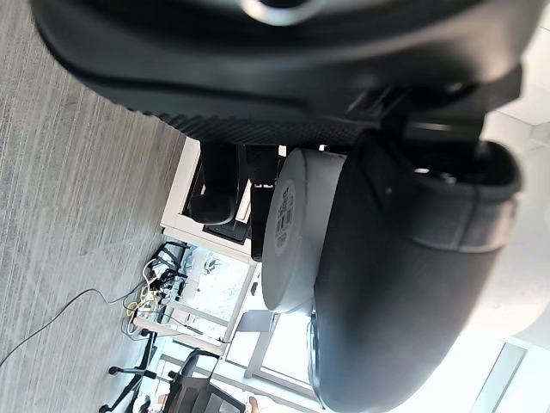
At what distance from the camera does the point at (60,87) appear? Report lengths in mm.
777

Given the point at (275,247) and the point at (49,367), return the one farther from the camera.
point at (49,367)

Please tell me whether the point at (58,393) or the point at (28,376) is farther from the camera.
point at (58,393)

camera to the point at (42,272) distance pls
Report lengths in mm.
938

